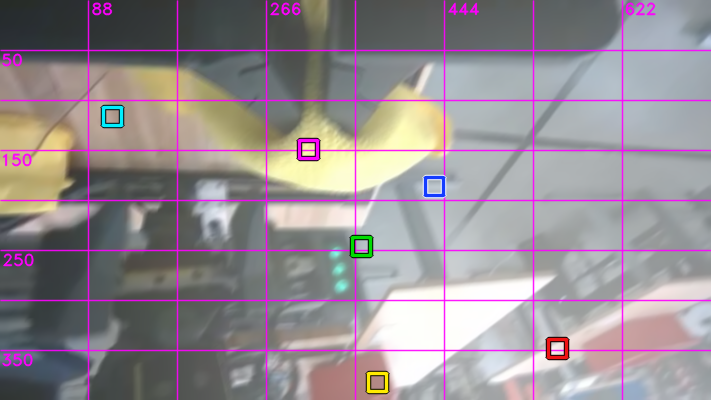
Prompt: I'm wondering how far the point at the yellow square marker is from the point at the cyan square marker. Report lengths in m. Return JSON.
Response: {"result_m": 1.72}

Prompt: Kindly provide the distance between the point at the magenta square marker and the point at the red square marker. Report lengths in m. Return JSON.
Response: {"result_m": 3.35}

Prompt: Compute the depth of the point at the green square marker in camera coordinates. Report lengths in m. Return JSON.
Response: {"result_m": 2.69}

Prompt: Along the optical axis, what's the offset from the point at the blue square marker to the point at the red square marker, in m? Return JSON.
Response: {"result_m": 0.56}

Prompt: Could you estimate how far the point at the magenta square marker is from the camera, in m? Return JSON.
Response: {"result_m": 0.09}

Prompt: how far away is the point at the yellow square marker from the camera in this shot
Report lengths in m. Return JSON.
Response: {"result_m": 1.81}

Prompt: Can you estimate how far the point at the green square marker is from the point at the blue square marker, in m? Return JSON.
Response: {"result_m": 0.78}

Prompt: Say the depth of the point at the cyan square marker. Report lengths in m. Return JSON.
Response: {"result_m": 0.54}

